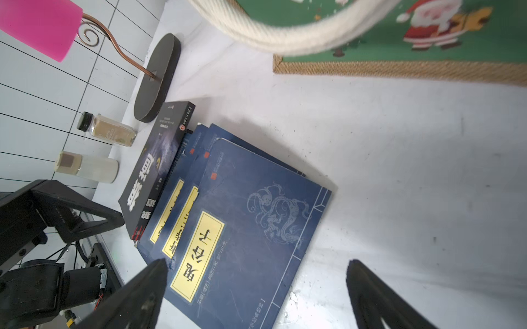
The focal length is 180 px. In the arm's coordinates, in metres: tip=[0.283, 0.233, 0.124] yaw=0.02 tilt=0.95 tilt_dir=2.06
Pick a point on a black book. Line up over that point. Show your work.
Black book: at (159, 168)
Where the gripper would land: (315, 254)
Error right in the picture: about -0.207 m
Error up in the picture: about 0.103 m
Picture right, in the arm's axes = (cos(yaw), sin(yaw)) = (cos(0.02), sin(0.02)) = (1.000, 0.020)
Picture up, in the arm's axes = (-sin(yaw), cos(yaw)) = (-0.020, 1.000)
Move = error right * picture right + error up * picture up = -0.207 * (1.000, 0.020) + 0.103 * (-0.020, 1.000) = (-0.209, 0.099) m
Goal = tip + move = (0.283, 0.233) + (-0.209, 0.099) = (0.074, 0.332) m
Length of the move = sqrt((-0.209)^2 + 0.099^2) = 0.231 m
Lined up already (within 0.02 m)? 0.231 >= 0.02, so no
